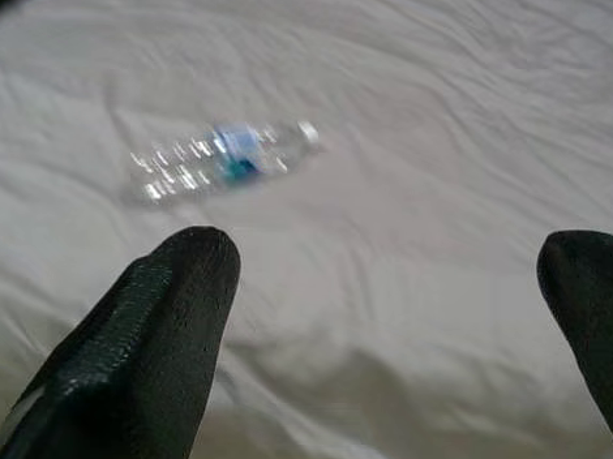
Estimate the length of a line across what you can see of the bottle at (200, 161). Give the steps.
True size ≈ 19.4 cm
Endpoints: (133, 175), (318, 137)
Size in the image = √((318 - 133)² + (175 - 137)²) = 189 px
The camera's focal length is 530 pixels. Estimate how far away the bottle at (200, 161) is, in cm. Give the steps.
Distance from the camera = focal length · true size / size in the image = 530 · 19.4 / 189 = 54.4 cm
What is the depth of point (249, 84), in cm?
68.9
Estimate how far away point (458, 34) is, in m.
0.854
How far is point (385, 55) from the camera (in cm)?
78.2
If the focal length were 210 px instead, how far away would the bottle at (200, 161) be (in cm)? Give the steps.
Distance from the camera = focal length · true size / size in the image = 210 · 19.4 / 189 = 21.6 cm
